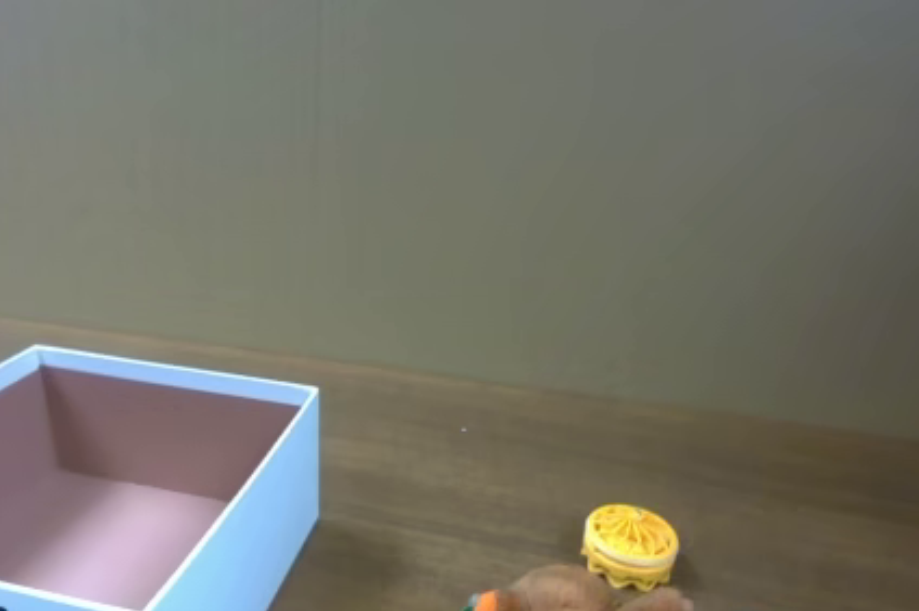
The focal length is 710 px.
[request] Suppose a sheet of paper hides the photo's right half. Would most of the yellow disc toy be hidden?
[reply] yes
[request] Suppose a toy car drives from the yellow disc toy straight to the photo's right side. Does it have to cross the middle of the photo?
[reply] no
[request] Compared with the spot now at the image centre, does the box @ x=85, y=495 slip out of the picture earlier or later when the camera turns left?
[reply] later
